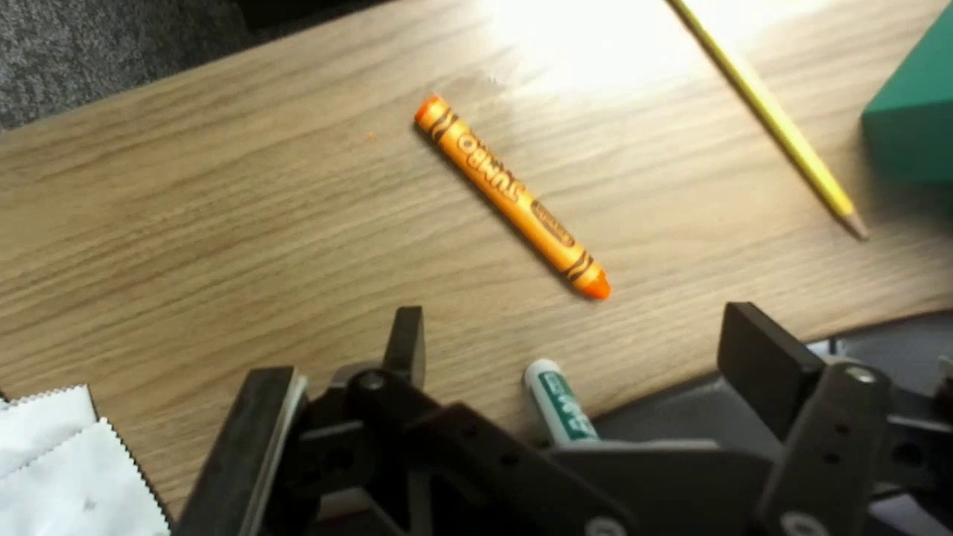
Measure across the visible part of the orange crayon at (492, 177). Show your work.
Real size: about 12.0 cm
Endpoints: (423, 104), (607, 297)
Size in the image = sqrt((607 - 423)^2 + (297 - 104)^2) = 267 px
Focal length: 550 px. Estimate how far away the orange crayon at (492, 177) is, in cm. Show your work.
Depth = focal length * real size / size in the image = 550 * 12.0 / 267 = 24.7 cm
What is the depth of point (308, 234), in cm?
25.9
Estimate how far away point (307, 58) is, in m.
0.247
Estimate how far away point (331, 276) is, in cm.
26.2
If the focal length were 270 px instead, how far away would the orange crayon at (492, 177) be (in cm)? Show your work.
Depth = focal length * real size / size in the image = 270 * 12.0 / 267 = 12.1 cm
